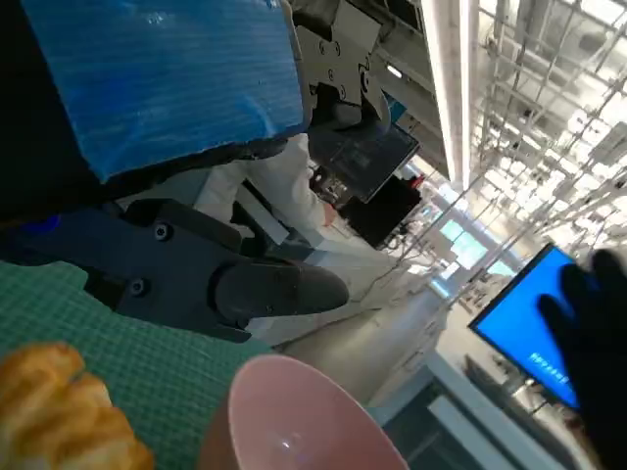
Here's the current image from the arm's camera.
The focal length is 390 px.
Is the distance from the camera to point (441,155) smaller than the distance from the camera to point (358,250)? no
Between point (145,414) and point (313,396), which is at greater depth? Tell me briefly. I'd go with point (313,396).
Camera distance of point (214,350)? Tell me briefly. Somewhere near 42.7cm.
